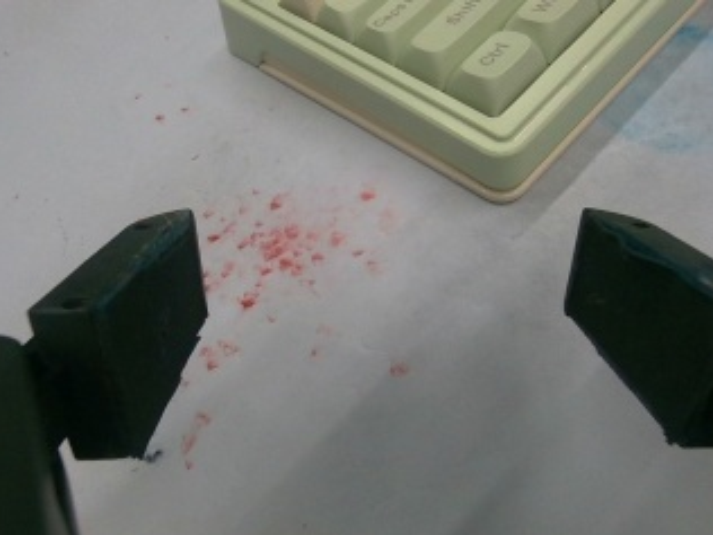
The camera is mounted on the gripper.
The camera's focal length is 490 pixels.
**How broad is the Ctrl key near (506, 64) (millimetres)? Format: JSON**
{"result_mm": 16}

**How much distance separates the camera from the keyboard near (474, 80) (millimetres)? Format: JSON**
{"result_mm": 128}

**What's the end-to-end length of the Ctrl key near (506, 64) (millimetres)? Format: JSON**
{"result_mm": 23}

